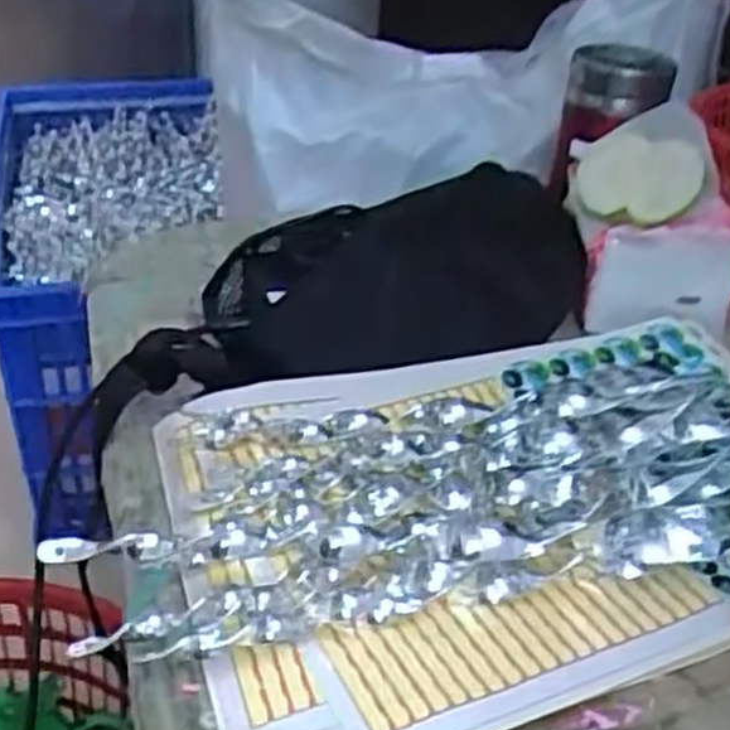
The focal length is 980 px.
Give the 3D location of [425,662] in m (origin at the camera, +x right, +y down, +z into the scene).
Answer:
(0.026, 0.126, 0.412)

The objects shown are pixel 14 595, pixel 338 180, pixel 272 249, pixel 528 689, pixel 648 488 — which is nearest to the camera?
pixel 528 689

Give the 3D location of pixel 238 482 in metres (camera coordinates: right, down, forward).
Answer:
(-0.062, 0.058, 0.476)

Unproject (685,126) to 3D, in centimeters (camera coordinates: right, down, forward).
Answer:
(20.9, -15.5, 65.7)

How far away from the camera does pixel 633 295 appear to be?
0.654m

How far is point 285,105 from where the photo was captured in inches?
31.80

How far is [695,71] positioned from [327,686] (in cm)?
71.4

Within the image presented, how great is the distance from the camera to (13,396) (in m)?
1.263

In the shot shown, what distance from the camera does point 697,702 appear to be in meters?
0.413

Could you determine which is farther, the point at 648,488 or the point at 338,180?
the point at 338,180

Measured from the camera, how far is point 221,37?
839 millimetres

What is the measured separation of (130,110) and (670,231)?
1.427 metres

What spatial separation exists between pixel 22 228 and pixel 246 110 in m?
0.665

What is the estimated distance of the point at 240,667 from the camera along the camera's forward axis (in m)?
0.402

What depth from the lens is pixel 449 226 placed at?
0.657 m

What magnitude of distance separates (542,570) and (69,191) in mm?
1302

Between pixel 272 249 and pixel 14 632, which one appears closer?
pixel 272 249

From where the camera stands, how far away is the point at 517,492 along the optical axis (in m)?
0.467

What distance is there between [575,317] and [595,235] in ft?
0.180

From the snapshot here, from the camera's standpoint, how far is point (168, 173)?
157.0 centimetres

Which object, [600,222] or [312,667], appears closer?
[312,667]

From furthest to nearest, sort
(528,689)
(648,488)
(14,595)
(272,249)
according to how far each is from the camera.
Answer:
1. (14,595)
2. (272,249)
3. (648,488)
4. (528,689)

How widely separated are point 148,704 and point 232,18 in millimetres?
588
